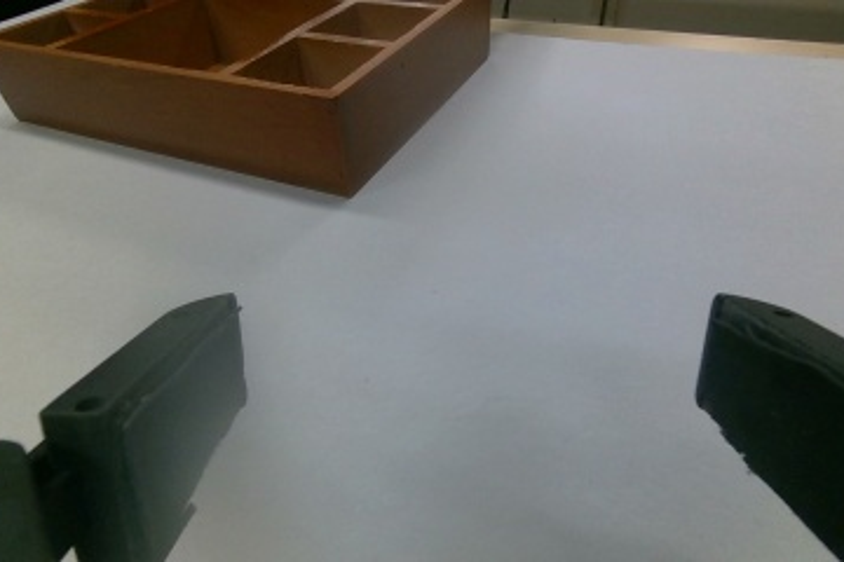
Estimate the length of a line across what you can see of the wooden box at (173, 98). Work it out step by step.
Actual size ≈ 27.5 cm
Edge pixels: (5, 98), (446, 98)
Apparent size = 446 − 5 = 441 px
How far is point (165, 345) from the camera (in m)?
0.07
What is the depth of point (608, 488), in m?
0.14
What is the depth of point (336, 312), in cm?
19.0
